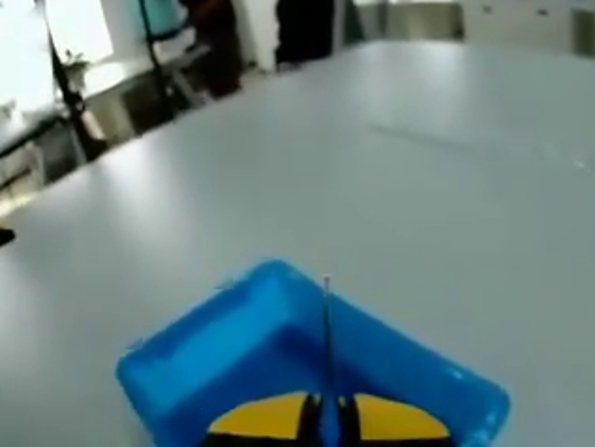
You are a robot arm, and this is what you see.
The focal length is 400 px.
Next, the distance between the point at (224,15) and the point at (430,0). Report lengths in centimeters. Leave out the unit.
166.4
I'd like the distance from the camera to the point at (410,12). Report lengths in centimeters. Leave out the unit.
288.7
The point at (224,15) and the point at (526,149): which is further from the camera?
point at (224,15)
